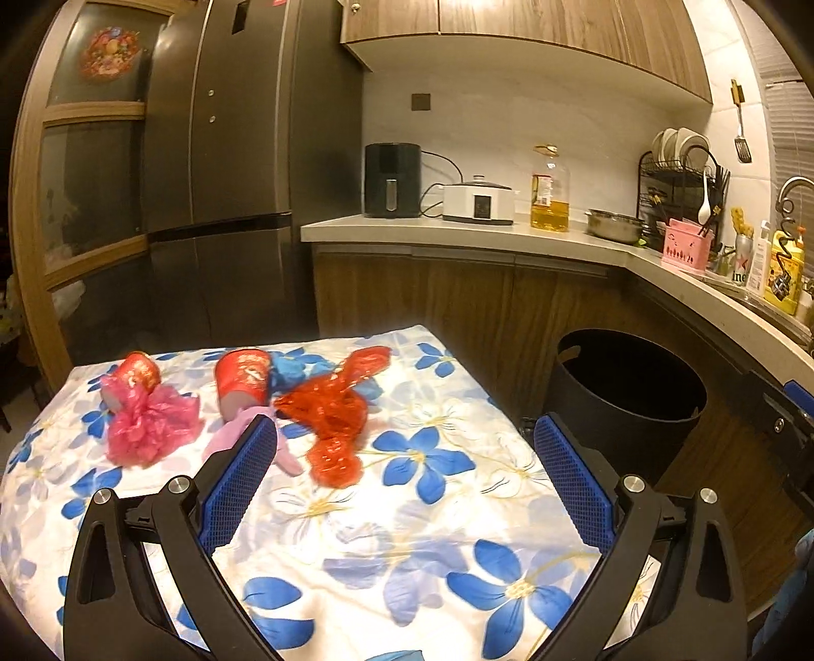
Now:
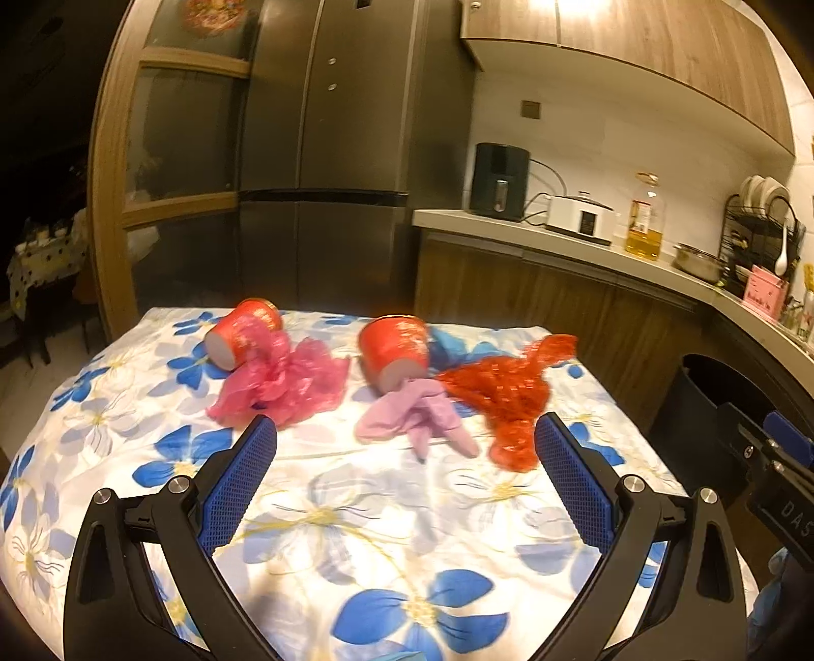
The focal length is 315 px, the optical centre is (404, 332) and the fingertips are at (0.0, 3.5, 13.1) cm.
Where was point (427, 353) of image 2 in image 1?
[260, 381]
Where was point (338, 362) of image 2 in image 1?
[189, 401]
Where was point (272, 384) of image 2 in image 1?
[132, 429]
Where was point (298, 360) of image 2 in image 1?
[154, 405]
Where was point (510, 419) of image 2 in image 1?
[323, 437]
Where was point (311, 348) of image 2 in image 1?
[162, 393]
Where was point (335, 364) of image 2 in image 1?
[186, 403]
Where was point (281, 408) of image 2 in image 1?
[147, 446]
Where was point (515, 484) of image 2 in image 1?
[330, 500]
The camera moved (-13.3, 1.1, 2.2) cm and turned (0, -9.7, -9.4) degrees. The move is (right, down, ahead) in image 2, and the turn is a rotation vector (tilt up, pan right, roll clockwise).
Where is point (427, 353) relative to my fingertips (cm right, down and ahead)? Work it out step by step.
Same point in image 1: (260, 381)
Lens distortion: too large to triangulate
Estimated depth ≈ 32.1 cm
Right of the camera = (x - centre x) × depth / focal length = (427 - 404) × 32.1 / 315 = 2.3 cm
Down from the camera = (y - centre y) × depth / focal length = (353 - 332) × 32.1 / 315 = 2.1 cm
Offset = (right, down, depth) - fingertips = (2.3, 2.1, 32.1) - (0.0, 3.5, 13.1) = (2.3, -1.4, 19.0) cm
Between the fingers? no
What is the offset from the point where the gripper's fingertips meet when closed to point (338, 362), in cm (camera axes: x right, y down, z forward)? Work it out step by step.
Same point in image 1: (189, 401)
Lens distortion: too large to triangulate
Estimated depth ≈ 30.1 cm
Right of the camera ≈ -6.5 cm
Down from the camera ≈ 2.9 cm
Offset = (right, down, depth) - fingertips = (-6.5, 2.9, 30.1) - (0.0, 3.5, 13.1) = (-6.5, -0.6, 17.0) cm
Between the fingers? no
